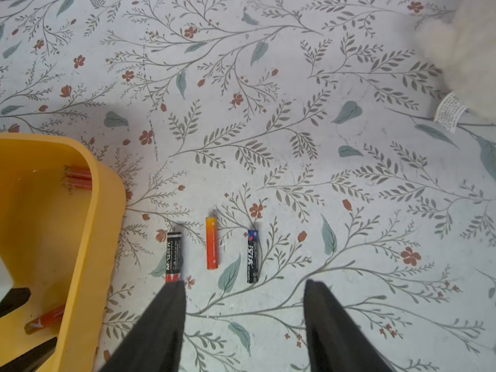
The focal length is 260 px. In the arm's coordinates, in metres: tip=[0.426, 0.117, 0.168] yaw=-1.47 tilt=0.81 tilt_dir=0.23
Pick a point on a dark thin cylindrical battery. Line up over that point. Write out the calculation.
Dark thin cylindrical battery: at (253, 268)
Going straight down, the gripper lands at: (267, 268)
Gap right in the picture ≈ -0.013 m
Gap up in the picture ≈ 0.000 m
Picture right, in the arm's axes = (cos(yaw), sin(yaw)) = (cos(-1.47), sin(-1.47)) = (0.101, -0.995)
Picture up, in the arm's axes = (-sin(yaw), cos(yaw)) = (0.995, 0.101)
Move = gap right × picture right + gap up × picture up = -0.013 × (0.101, -0.995) + 0.000 × (0.995, 0.101) = (-0.001, 0.013) m
Goal = tip + move = (0.426, 0.117) + (-0.001, 0.013) = (0.425, 0.130) m
Distance to move = √((-0.001)² + 0.013²) = 0.013 m
Lined up already (within 0.02 m)? 0.013 < 0.02, so yes
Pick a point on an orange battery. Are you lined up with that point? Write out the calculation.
Orange battery: at (211, 227)
Going straight down, the gripper lands at: (267, 268)
Gap right in the picture ≈ -0.052 m
Gap up in the picture ≈ 0.032 m
Picture right, in the arm's axes = (cos(yaw), sin(yaw)) = (cos(-1.47), sin(-1.47)) = (0.101, -0.995)
Picture up, in the arm's axes = (-sin(yaw), cos(yaw)) = (0.995, 0.101)
Move = gap right × picture right + gap up × picture up = -0.052 × (0.101, -0.995) + 0.032 × (0.995, 0.101) = (0.027, 0.055) m
Goal = tip + move = (0.426, 0.117) + (0.027, 0.055) = (0.453, 0.172) m
Distance to move = √(0.027² + 0.055²) = 0.061 m
Lined up (within 0.02 m)? 0.061 ≥ 0.02, so no
